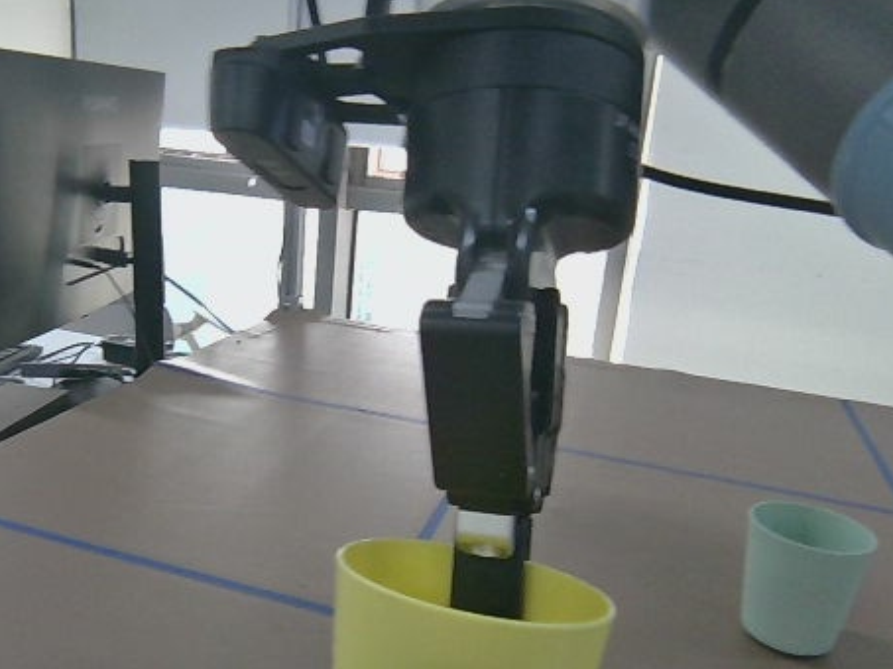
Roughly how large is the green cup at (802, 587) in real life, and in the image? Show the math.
Physical size ~ 9.9 cm
Edges: (792, 654), (816, 509)
Size in pixels = sqrt((816 - 792)**2 + (654 - 509)**2) = 147 px
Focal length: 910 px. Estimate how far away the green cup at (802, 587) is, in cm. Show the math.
Depth = focal length * physical size / size in pixels = 910 * 9.9 / 147 = 61.3 cm
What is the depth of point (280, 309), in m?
1.412
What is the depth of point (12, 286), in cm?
97.6
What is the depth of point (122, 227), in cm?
122.0
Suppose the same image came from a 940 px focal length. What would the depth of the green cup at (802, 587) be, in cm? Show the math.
Depth = focal length * physical size / size in pixels = 940 * 9.9 / 147 = 63.3 cm
